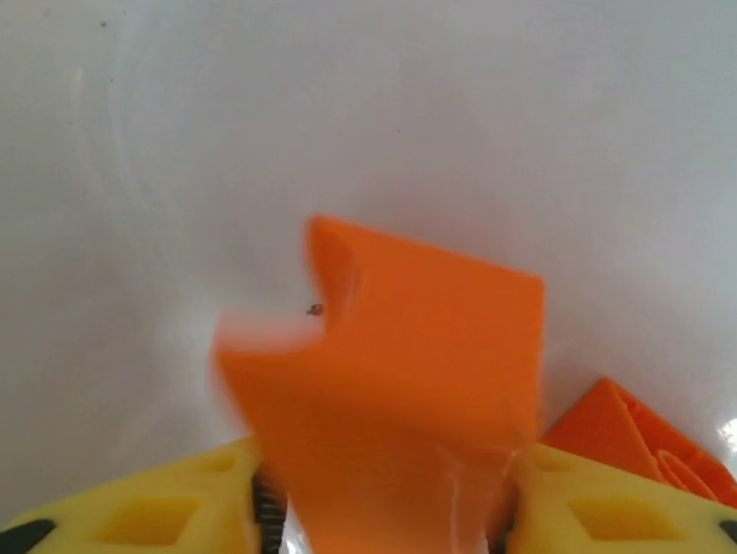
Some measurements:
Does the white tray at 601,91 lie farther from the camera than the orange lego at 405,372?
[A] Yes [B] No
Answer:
A
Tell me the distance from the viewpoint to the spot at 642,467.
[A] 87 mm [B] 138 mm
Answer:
A
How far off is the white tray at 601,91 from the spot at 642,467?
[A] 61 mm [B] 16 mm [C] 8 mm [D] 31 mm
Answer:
A
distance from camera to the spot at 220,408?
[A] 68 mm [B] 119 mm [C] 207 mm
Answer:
B
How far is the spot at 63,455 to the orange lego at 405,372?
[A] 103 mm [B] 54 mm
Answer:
A
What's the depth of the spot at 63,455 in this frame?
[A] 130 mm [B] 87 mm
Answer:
A
